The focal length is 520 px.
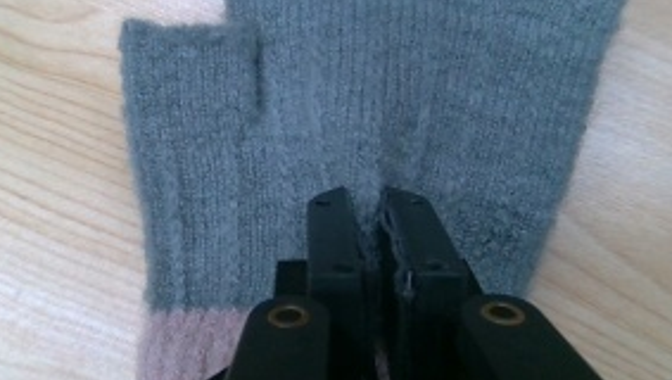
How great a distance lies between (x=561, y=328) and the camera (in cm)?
13.5

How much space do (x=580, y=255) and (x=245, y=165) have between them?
90 millimetres

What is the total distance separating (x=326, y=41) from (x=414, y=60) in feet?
0.066

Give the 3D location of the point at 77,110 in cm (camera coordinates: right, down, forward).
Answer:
(-7.2, -2.2, 14.1)

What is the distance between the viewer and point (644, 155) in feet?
0.456

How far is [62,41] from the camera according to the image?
14.3 centimetres

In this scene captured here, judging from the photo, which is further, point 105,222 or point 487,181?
point 105,222

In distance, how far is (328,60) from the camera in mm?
115

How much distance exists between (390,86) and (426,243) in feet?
0.146

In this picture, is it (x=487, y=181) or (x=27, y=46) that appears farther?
(x=27, y=46)

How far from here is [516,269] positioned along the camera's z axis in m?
0.116

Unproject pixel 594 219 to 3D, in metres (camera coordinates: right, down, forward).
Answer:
(0.068, 0.008, 0.138)

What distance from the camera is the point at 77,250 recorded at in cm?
13.8

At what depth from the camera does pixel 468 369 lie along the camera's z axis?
6.7 cm

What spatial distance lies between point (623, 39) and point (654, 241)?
0.180ft

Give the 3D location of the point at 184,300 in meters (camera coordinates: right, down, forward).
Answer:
(-0.036, 0.026, 0.121)

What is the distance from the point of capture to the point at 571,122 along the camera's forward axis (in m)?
0.115

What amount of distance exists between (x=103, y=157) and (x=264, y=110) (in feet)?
0.180

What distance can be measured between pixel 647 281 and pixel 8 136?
7.00 inches

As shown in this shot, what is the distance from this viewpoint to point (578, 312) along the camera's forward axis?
0.136 m

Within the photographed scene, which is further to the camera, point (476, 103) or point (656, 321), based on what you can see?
point (656, 321)
